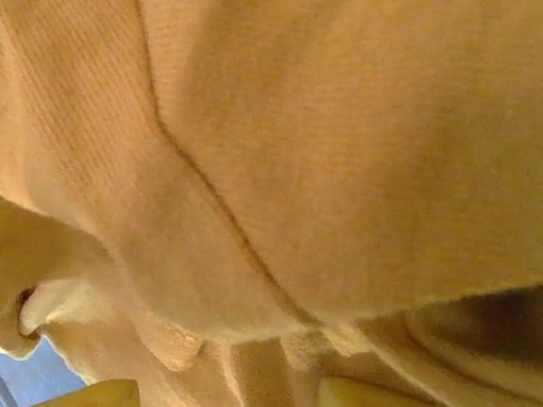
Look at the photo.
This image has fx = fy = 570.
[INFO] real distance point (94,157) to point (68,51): 0.6 inches
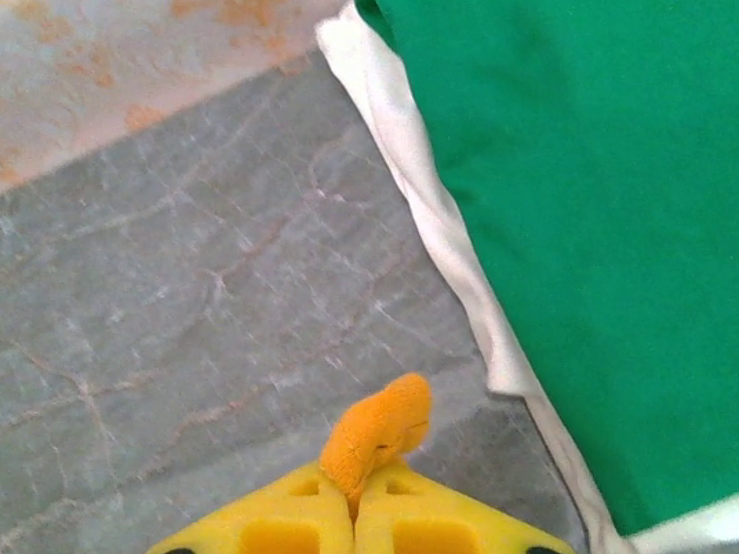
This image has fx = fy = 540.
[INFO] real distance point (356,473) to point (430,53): 5.2 inches
